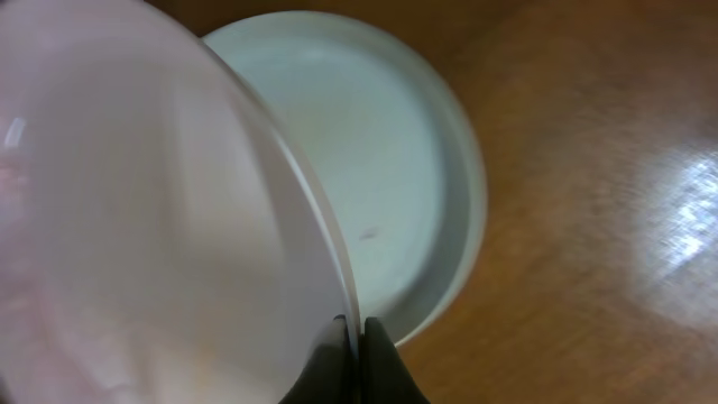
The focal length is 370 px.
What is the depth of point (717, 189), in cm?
17.8
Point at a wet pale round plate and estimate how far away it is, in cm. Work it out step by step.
Pixel: (362, 106)
Edge pixels: (320, 179), (457, 102)
Size in the image = √((457 - 320)² + (179 - 102)²) = 157 px
Real size ≈ 8.6 cm
Depth = focal length × real size / size in the image = 370 × 8.6 / 157 = 20.3 cm
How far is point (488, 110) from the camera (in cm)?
19.1
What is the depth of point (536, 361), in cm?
20.6
